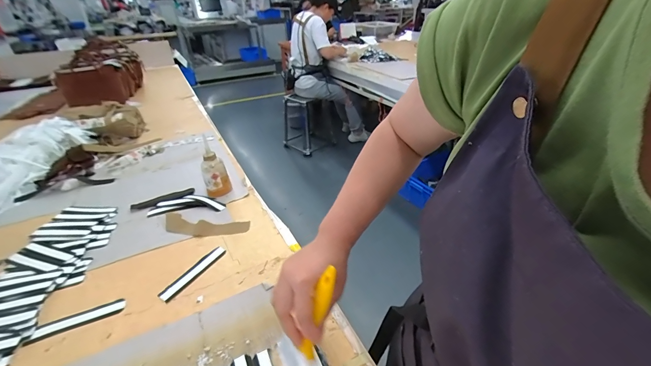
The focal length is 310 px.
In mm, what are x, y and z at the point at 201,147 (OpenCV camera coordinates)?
(-439, -126, 1081)

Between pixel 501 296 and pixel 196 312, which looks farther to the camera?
pixel 196 312

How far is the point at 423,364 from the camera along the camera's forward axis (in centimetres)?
33.7

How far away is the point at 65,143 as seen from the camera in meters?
0.957

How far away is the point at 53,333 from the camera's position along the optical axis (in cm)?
48.7

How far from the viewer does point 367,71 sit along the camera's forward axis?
187.4 centimetres

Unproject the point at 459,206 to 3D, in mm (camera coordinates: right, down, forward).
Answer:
(93, 17, 213)

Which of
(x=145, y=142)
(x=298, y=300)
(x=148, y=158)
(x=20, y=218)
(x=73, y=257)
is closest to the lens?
(x=298, y=300)

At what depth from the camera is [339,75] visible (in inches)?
87.89

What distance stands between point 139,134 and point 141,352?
3.185ft

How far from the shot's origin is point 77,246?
658 mm

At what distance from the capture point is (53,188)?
88.1 cm

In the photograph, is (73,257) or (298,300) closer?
(298,300)

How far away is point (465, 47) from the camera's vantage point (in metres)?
0.222

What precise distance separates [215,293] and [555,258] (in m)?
0.541

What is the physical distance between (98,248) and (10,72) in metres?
1.955

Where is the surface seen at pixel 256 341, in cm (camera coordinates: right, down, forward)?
(-10.6, 24.3, 47.0)

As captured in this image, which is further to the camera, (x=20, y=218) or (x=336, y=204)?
(x=20, y=218)

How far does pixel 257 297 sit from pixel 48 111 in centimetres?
158.5

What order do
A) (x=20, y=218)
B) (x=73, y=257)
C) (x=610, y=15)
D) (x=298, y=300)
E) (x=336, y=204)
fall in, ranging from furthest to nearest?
(x=20, y=218), (x=73, y=257), (x=336, y=204), (x=298, y=300), (x=610, y=15)

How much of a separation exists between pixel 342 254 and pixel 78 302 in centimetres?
49.2

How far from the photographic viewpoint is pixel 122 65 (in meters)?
1.522

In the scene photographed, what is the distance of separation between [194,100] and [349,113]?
128.0 cm
